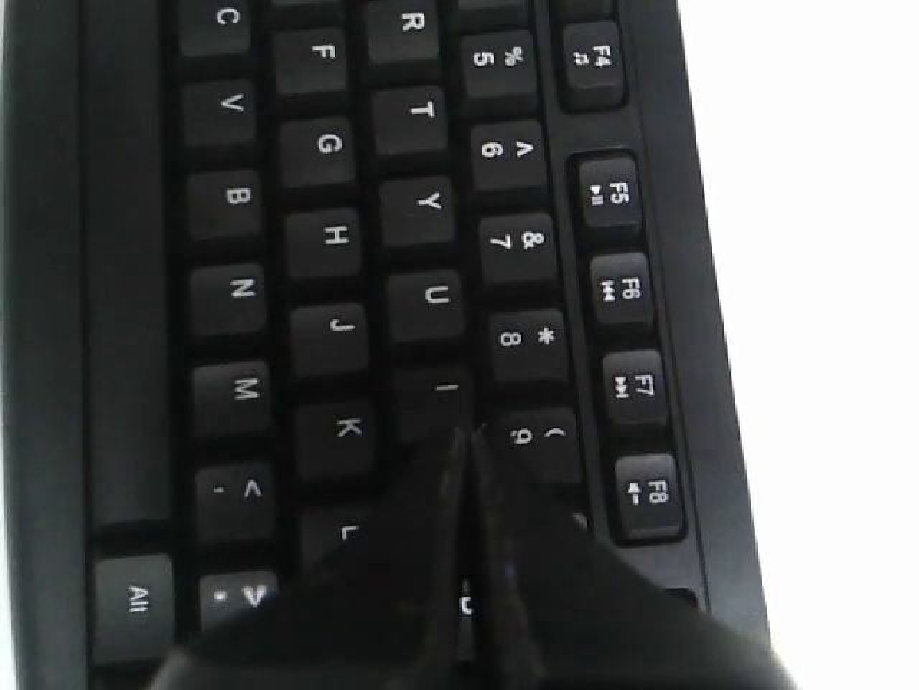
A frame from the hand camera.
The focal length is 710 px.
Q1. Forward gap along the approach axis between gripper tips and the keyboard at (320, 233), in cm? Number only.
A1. 3.2

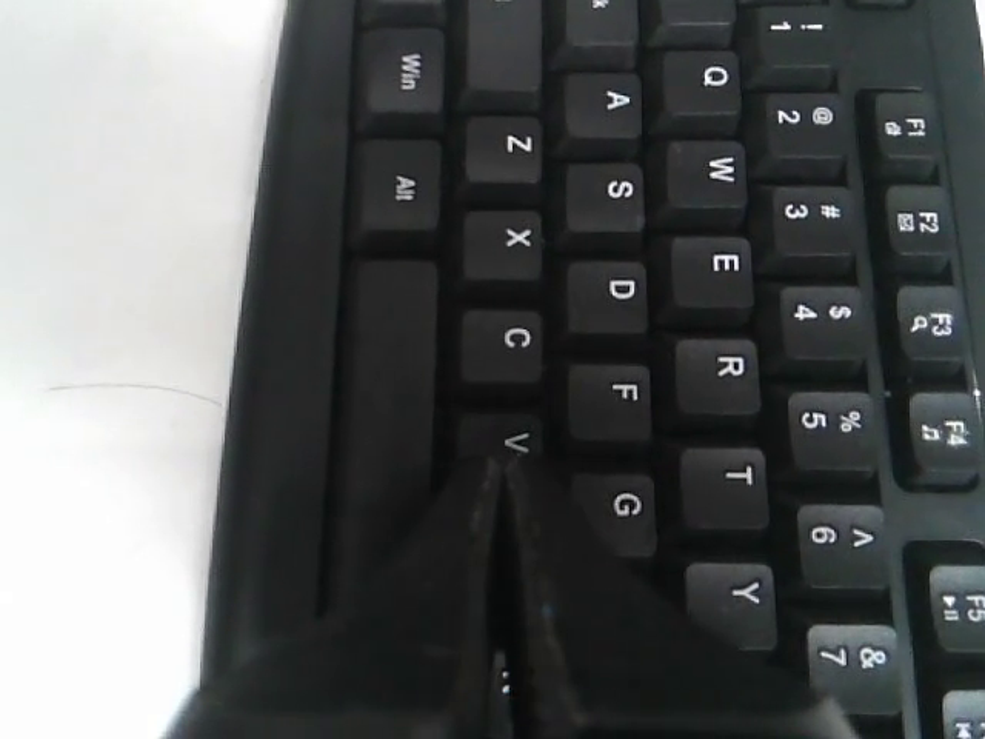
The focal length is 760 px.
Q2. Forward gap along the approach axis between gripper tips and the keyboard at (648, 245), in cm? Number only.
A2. 3.4

